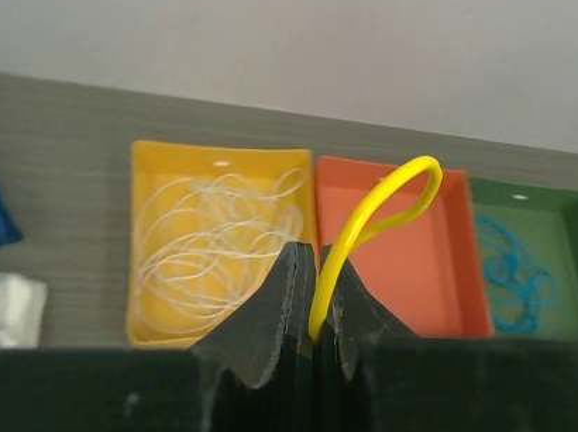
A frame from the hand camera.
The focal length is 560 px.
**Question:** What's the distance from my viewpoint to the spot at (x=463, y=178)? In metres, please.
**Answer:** 0.641 m

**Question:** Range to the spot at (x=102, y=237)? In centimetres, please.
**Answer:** 57.6 cm

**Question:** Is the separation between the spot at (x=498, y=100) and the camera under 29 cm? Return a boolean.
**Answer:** false

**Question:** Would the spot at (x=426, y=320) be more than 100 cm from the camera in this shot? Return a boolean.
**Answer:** false

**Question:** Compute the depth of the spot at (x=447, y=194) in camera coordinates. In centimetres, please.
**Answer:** 67.2 cm

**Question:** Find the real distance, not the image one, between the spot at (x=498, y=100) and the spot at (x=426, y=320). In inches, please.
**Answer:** 11.3 in

